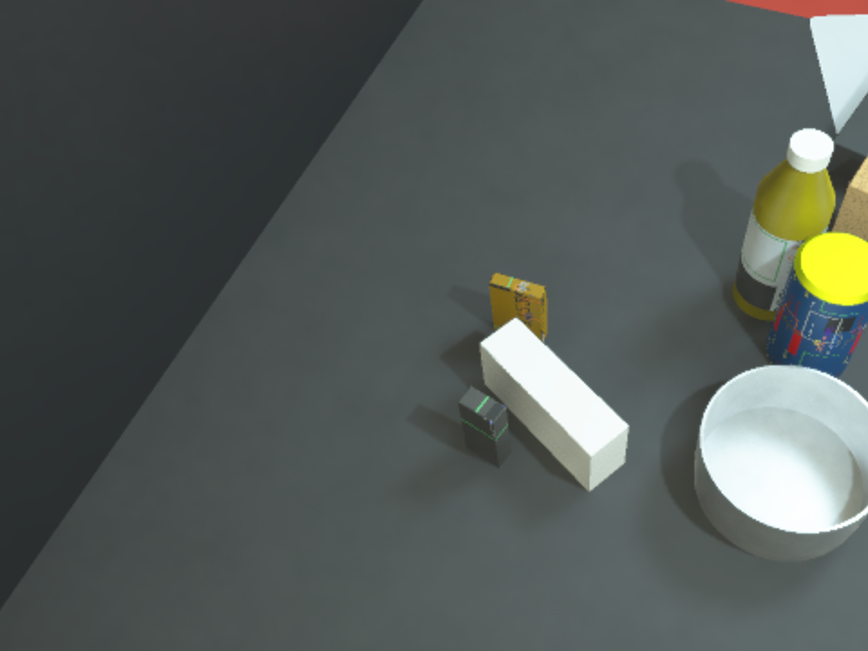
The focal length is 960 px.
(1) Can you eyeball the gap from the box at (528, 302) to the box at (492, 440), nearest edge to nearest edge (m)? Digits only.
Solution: 0.096
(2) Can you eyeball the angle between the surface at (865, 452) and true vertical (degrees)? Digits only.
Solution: 3
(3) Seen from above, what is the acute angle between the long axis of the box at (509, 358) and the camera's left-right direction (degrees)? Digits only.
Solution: 53
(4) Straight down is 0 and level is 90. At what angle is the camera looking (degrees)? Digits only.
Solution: 34
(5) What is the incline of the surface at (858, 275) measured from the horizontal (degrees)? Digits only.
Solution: 0
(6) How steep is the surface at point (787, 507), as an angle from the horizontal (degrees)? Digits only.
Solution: 0
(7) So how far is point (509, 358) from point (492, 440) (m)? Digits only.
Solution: 0.064
